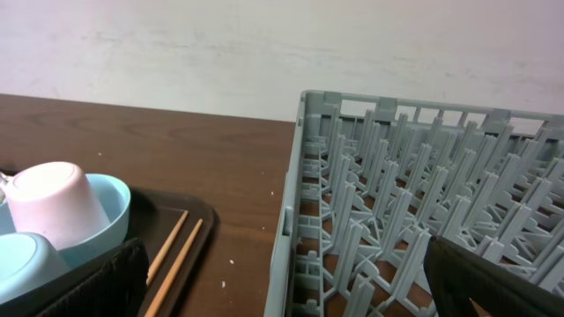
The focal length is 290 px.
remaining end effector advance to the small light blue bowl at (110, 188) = 20.0 centimetres
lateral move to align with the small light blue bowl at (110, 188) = left: 18.9 centimetres
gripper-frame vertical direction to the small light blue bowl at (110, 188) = down
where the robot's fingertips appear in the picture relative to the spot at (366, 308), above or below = above
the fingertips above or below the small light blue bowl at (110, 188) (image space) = below
